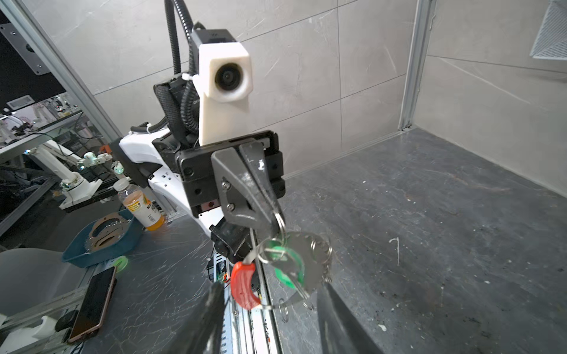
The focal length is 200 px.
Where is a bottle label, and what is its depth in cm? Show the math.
Location: (142, 209)
Opposite edges: (135, 200), (155, 222)
Size in pixels = √((155 - 135)² + (222 - 200)²) = 30 px
Real size ≈ 10.0 cm
Distance = focal length · real size / size in pixels = 200 · 10.0 / 30 = 66.7 cm
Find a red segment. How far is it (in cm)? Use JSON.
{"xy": [239, 290], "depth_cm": 31.5}
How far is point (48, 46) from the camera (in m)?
0.459
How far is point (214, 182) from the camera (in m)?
0.177
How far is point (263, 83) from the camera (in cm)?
64.0
